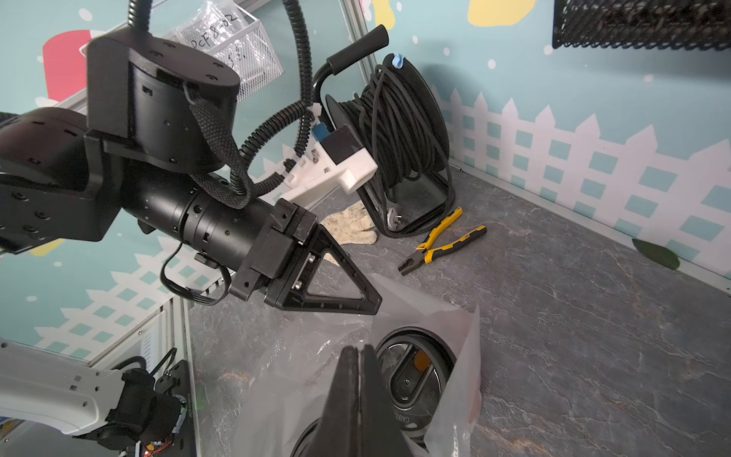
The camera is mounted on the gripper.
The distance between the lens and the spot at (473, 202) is 53.1 centimetres.
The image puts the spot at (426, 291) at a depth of 45.3 centimetres.
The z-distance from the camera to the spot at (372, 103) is 43.6 centimetres.
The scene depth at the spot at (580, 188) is 43.4 centimetres.
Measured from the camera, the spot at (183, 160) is 16.5 centimetres away.
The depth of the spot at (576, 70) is 34.4 centimetres.
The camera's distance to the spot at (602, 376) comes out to 31.2 centimetres.
